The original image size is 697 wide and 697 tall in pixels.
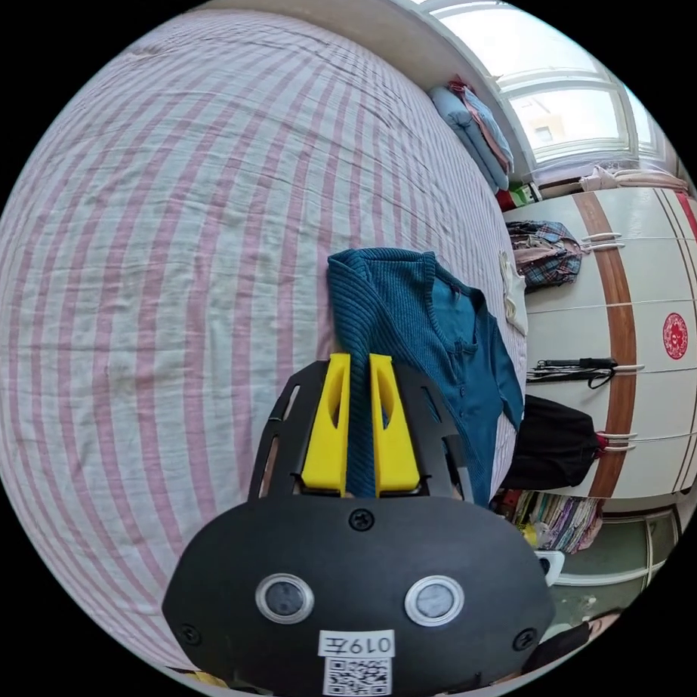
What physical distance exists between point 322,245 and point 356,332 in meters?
0.12

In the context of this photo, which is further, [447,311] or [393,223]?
[447,311]

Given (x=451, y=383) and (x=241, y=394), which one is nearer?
(x=241, y=394)

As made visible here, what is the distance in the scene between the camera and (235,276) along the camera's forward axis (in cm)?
18.8

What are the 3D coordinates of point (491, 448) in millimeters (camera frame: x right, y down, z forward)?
(498, 347, 588)

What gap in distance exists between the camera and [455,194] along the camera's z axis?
552 millimetres

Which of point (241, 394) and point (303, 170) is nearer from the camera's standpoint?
point (241, 394)

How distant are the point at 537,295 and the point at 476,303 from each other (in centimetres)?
190.9

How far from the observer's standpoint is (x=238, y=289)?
0.626 ft

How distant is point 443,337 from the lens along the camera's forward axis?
387 mm

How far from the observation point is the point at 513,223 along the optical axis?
1.56 meters

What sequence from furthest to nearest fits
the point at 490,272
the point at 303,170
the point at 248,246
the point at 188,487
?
the point at 490,272 → the point at 303,170 → the point at 248,246 → the point at 188,487

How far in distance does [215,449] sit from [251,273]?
0.18 m

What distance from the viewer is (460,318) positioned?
45.6 centimetres

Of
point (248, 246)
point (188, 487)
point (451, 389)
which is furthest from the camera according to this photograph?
point (451, 389)

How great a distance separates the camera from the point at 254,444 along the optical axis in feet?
0.61

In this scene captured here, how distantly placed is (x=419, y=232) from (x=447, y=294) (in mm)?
143

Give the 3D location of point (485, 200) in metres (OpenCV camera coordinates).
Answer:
(0.737, -0.812, 0.841)

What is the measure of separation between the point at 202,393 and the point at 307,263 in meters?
0.18

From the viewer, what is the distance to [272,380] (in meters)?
0.21

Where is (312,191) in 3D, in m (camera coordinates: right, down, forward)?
(-0.051, -0.218, 0.247)

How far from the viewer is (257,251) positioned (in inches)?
8.01

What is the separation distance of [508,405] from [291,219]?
3.001 ft
